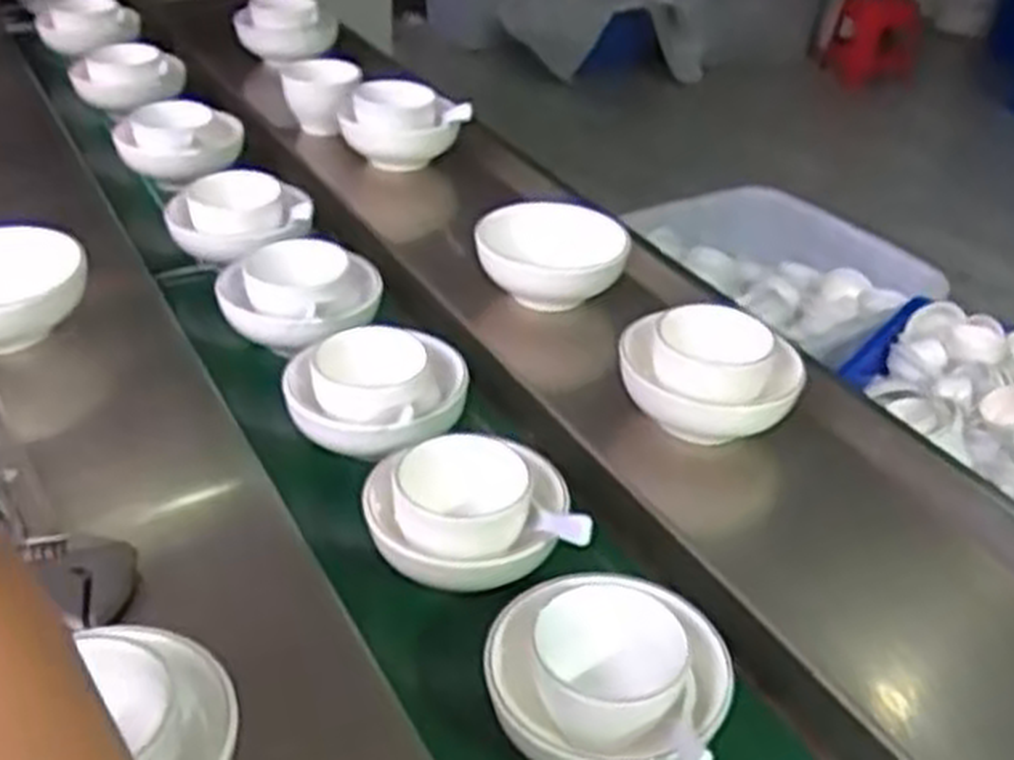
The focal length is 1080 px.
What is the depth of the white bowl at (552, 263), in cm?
85.5
